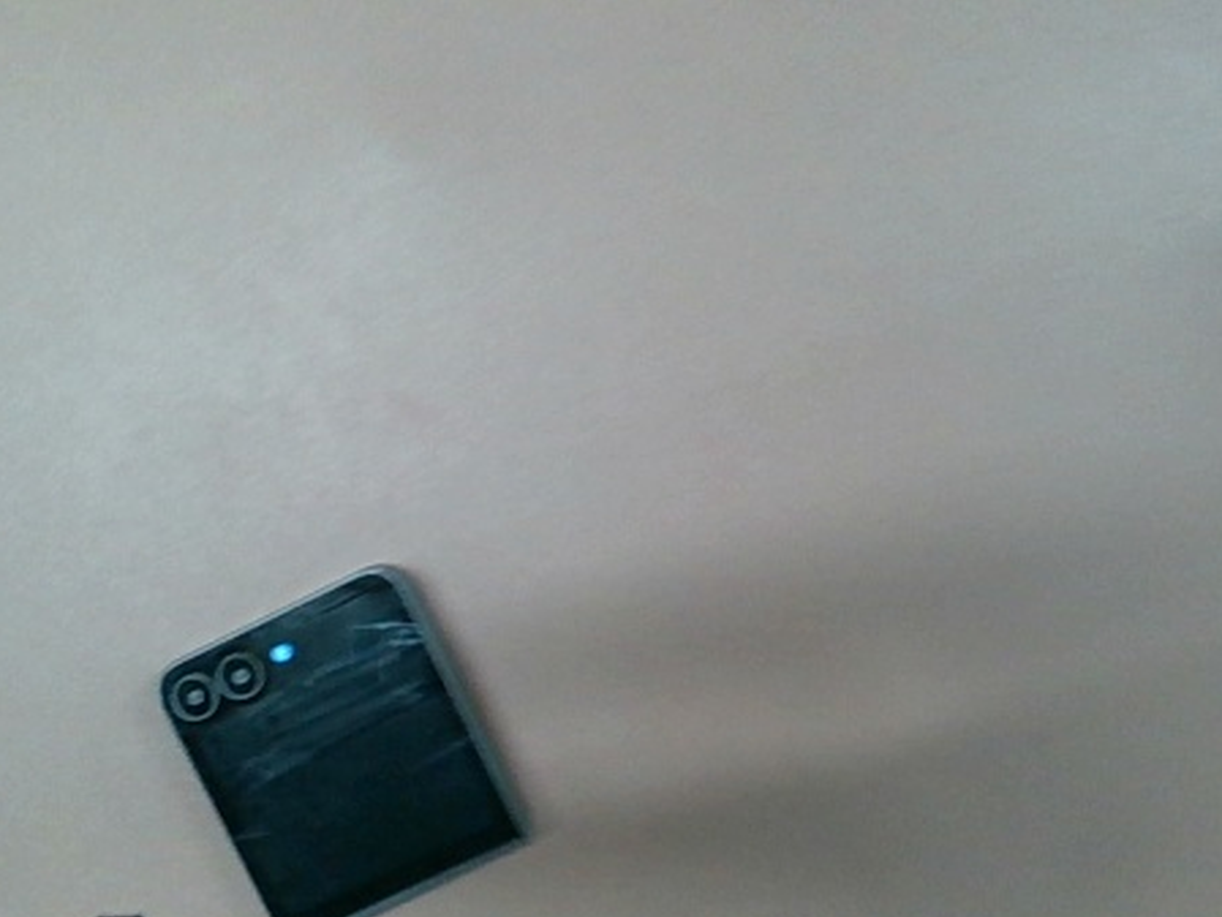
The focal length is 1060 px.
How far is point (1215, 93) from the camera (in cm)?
27.4
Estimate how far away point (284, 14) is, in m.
0.276
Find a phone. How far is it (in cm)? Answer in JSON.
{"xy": [327, 725], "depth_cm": 28.8}
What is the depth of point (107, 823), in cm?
29.3
